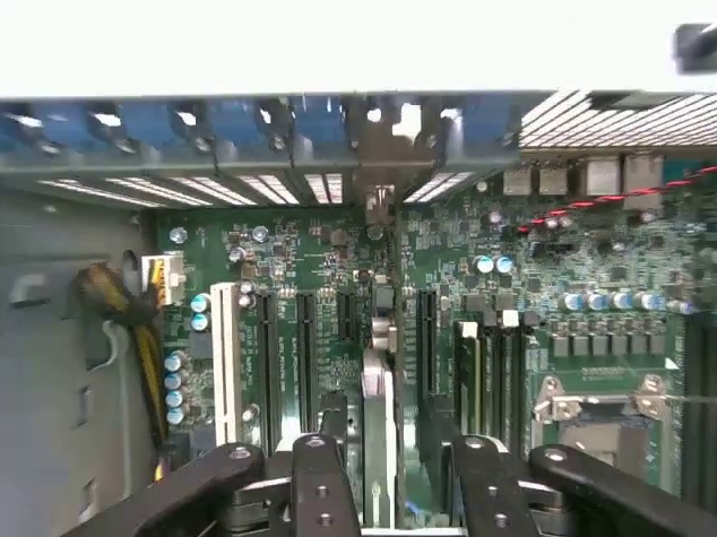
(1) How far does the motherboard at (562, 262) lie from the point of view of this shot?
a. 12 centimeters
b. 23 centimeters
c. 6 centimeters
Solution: b
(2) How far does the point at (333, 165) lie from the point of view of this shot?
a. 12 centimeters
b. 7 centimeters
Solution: a
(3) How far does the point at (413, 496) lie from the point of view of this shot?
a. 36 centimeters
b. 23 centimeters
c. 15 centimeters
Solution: b
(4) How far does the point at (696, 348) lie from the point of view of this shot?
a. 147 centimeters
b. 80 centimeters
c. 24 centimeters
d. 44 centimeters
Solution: c
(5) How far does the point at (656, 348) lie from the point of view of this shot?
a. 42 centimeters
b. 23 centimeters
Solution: b
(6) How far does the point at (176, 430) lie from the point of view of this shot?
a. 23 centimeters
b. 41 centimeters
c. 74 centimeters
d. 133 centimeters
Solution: a
